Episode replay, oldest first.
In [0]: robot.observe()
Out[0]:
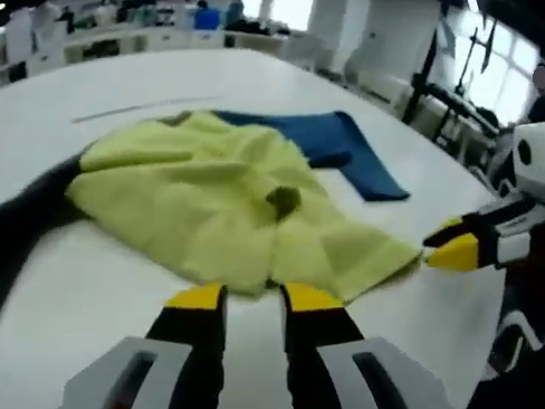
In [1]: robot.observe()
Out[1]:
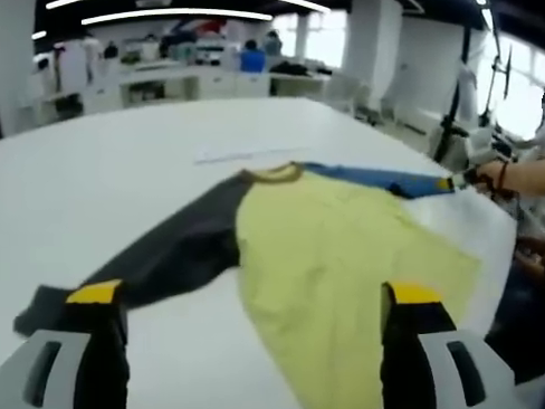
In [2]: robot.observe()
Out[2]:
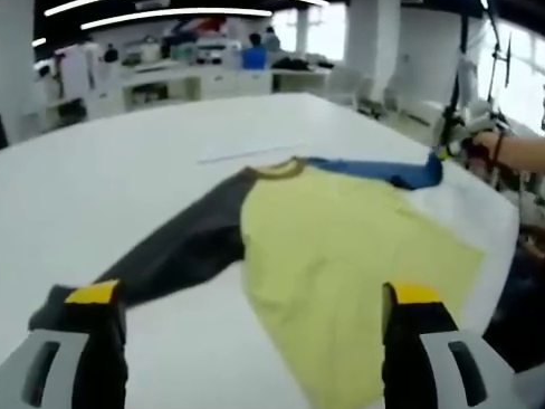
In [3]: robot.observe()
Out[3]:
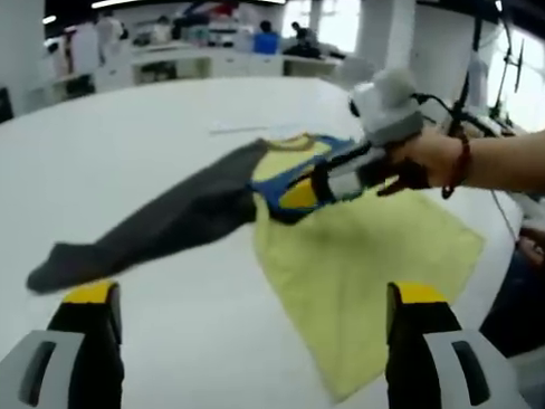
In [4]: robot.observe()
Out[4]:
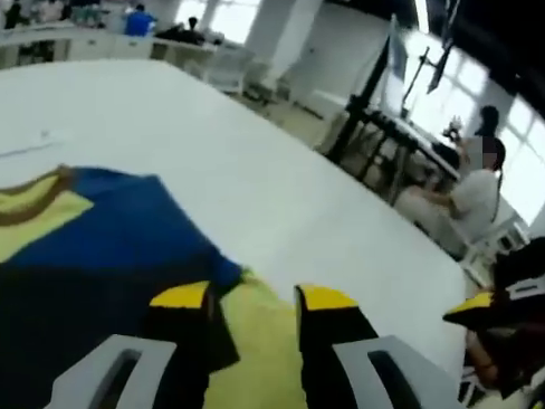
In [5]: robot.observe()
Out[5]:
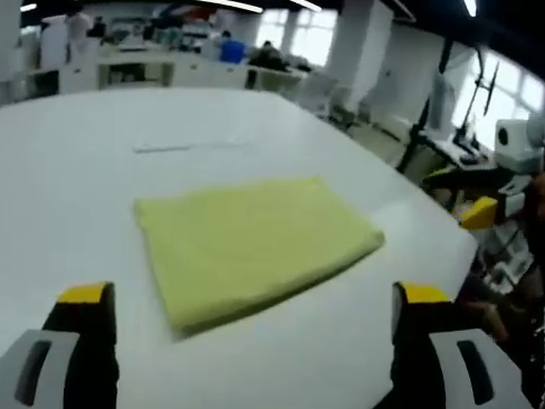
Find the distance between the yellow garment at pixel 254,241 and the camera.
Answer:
around 33.1 cm
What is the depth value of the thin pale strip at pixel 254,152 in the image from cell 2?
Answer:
around 54.2 cm
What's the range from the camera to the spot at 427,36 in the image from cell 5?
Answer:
around 304.6 cm
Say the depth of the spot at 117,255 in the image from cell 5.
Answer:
around 24.7 cm
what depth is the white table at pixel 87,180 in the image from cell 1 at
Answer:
around 37.7 cm
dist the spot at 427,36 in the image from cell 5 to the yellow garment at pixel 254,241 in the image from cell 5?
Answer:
around 530.8 cm
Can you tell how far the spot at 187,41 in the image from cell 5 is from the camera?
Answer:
around 432.2 cm
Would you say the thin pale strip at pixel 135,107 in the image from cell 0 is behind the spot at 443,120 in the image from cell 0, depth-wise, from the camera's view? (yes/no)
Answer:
no
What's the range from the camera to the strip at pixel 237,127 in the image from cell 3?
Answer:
around 52.1 cm
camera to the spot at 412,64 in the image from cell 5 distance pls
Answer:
around 351.4 cm
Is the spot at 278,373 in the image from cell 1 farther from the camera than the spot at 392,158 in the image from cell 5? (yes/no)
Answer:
no
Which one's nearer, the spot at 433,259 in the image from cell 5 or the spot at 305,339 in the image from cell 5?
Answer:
the spot at 305,339 in the image from cell 5
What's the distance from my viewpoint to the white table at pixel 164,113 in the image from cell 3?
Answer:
around 56.9 cm
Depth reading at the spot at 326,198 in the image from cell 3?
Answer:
around 26.1 cm
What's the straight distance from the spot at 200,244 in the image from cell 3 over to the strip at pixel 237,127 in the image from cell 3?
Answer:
around 34.1 cm
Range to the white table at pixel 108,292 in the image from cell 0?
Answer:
around 12.7 cm
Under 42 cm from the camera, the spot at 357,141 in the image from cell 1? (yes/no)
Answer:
no
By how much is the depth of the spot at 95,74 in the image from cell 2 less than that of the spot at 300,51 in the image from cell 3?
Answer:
94.4 cm
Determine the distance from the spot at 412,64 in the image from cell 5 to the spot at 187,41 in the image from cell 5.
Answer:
around 499.9 cm
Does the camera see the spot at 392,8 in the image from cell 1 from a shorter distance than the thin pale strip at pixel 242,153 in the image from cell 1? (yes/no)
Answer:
no
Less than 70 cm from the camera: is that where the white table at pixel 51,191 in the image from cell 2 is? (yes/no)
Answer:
yes
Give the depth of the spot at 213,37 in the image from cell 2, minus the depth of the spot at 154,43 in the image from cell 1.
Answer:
88.8 cm
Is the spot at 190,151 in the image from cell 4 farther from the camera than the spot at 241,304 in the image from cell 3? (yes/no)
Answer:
yes
